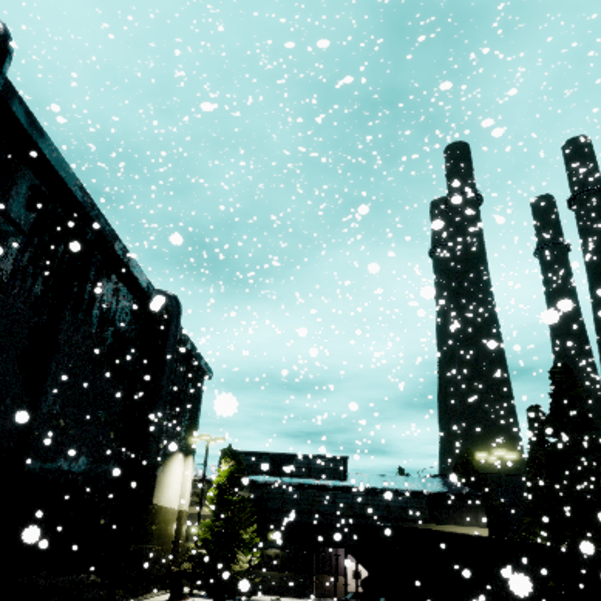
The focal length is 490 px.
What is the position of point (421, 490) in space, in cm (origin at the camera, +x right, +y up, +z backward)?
(861, -1410, -3681)

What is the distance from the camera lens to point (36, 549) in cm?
1722

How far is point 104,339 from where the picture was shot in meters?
23.1

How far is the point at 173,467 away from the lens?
32.8 m

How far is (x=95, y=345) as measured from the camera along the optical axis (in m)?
22.1

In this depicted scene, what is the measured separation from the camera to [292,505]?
36.8 metres

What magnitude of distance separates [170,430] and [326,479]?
14763mm

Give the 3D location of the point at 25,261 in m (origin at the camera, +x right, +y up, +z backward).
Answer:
(-9.89, 1.34, -16.85)

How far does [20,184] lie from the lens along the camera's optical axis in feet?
54.7

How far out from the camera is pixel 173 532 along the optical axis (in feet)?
107

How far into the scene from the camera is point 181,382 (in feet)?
113

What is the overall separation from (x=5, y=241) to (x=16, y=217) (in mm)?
993

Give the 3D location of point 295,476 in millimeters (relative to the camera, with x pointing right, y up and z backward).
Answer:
(-631, -14696, -40482)

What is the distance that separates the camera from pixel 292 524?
36108 mm

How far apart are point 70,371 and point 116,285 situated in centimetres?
580

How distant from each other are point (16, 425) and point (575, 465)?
42399mm
